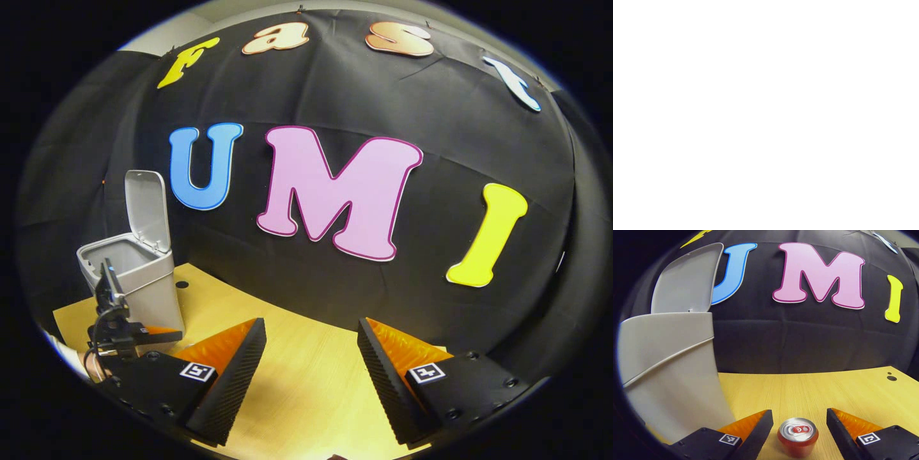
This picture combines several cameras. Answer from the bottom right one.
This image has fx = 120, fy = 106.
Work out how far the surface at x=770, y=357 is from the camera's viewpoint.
Approximately 0.476 m
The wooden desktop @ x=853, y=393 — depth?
Approximately 0.319 m
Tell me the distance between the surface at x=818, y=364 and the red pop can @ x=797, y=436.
Approximately 0.401 m
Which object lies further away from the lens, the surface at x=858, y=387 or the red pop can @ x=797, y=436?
The surface at x=858, y=387
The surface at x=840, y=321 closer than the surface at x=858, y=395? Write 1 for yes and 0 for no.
0
